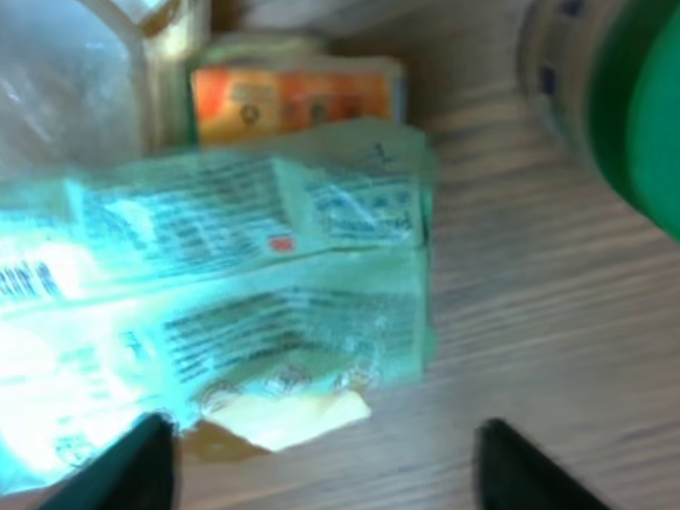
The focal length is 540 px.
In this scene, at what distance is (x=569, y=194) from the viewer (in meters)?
0.191

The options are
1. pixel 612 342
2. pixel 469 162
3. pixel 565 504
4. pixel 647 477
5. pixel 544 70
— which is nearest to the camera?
pixel 565 504

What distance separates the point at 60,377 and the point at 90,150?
59 millimetres

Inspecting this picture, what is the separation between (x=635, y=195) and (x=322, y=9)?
0.359 ft

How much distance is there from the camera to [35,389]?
5.40 inches

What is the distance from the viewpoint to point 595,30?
11.5 centimetres

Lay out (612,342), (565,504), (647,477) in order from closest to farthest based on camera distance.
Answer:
(565,504) < (612,342) < (647,477)

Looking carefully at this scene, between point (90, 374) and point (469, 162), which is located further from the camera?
point (469, 162)

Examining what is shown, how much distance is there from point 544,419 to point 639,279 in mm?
75

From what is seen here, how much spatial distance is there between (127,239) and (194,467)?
18.3 cm

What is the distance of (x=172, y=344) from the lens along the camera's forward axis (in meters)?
0.129

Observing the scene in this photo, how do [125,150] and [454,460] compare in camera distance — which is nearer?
[125,150]

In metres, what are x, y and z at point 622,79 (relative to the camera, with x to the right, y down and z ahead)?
(0.054, -0.033, 0.101)

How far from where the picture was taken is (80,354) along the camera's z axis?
5.15 inches

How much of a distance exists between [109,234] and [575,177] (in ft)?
0.498

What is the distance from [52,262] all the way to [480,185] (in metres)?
0.137

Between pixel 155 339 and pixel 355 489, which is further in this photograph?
pixel 355 489

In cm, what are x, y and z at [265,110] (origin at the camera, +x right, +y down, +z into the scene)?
(-2.0, -3.9, 14.6)

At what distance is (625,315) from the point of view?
21.2 cm

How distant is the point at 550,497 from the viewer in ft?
0.217

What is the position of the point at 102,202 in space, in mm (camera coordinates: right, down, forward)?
(-51, -11, 116)

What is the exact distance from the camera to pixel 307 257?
128 millimetres

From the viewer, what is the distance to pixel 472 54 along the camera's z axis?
171 millimetres
